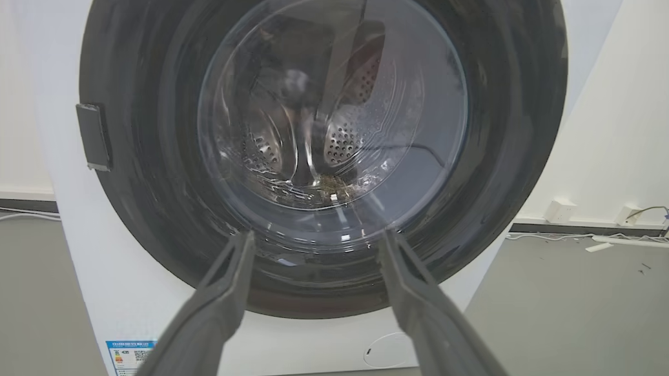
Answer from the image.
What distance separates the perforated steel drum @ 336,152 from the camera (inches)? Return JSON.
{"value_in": 16}
